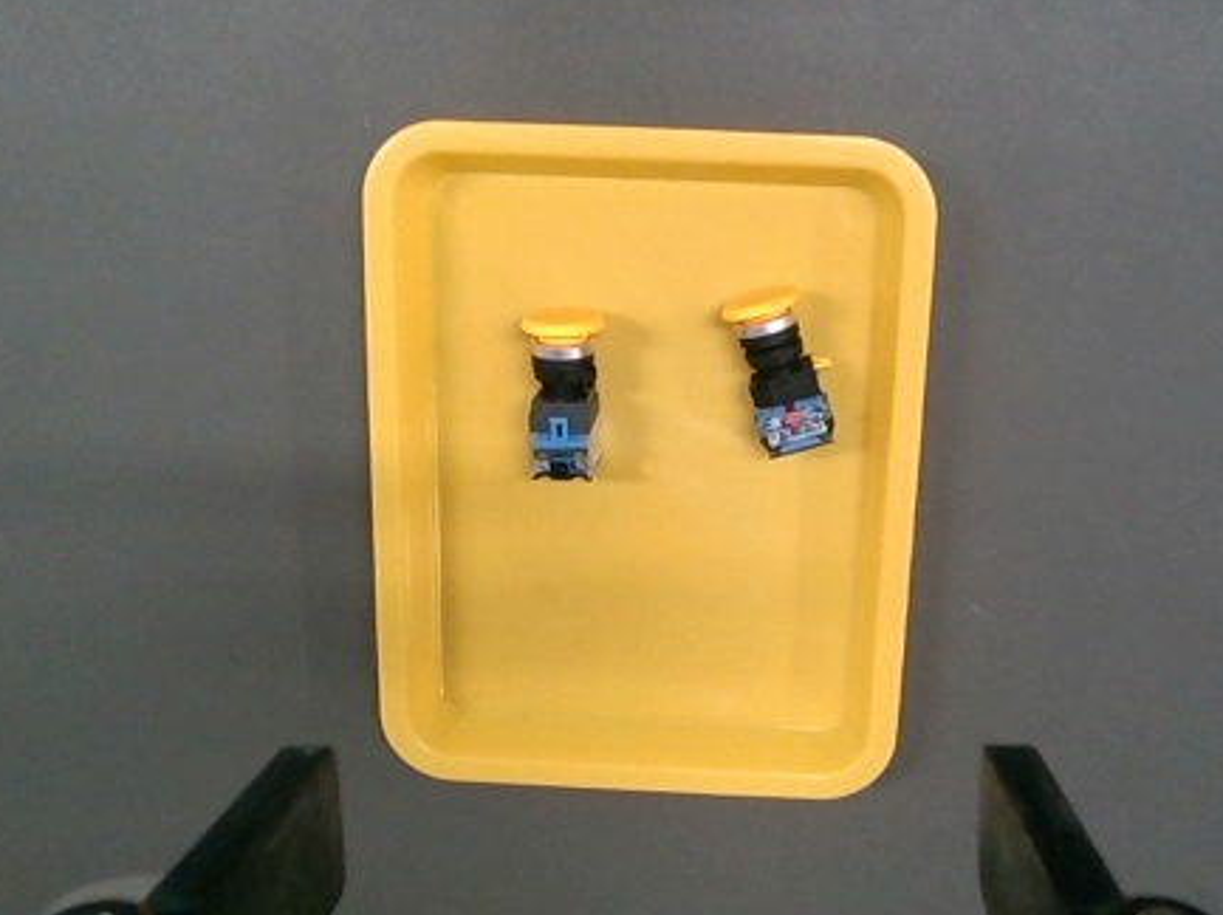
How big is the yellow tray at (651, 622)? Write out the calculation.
True span: about 33.3 cm
Opposite edges: (624, 788), (653, 128)
Span in pixels = sqrt((653 - 624)^2 + (788 - 128)^2) = 661 px
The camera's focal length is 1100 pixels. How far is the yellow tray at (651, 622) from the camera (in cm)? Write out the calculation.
Distance = focal length * true span / span in pixels = 1100 * 33.3 / 661 = 55.4 cm
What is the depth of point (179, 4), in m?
0.521
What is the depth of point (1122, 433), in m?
0.547
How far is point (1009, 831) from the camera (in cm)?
13.2
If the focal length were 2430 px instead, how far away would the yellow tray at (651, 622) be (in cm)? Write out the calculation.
Distance = focal length * true span / span in pixels = 2430 * 33.3 / 661 = 122.4 cm
